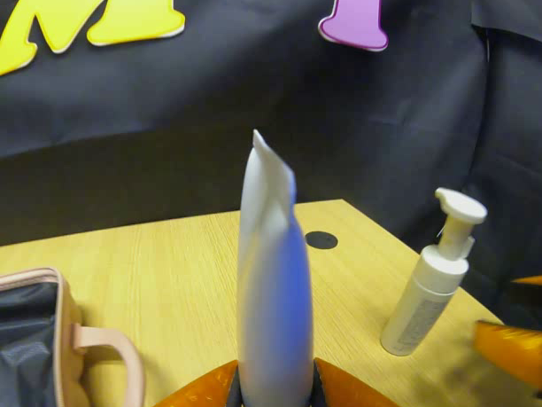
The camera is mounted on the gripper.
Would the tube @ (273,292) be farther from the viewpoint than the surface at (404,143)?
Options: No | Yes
No
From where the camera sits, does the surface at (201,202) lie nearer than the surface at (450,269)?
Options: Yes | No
No
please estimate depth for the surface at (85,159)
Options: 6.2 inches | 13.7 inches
13.7 inches
